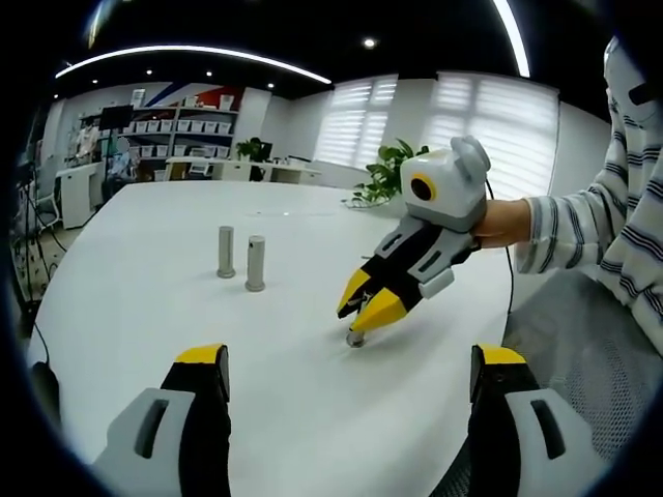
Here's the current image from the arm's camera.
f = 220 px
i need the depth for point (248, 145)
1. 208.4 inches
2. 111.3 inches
2. 111.3 inches

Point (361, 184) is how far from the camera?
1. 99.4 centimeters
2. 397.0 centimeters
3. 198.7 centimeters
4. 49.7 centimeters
1. 99.4 centimeters

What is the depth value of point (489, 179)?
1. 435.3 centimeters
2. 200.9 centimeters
2. 200.9 centimeters

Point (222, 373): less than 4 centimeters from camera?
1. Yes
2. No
2. No

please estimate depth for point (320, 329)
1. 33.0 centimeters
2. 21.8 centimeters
2. 21.8 centimeters

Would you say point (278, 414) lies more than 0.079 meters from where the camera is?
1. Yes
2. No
1. Yes

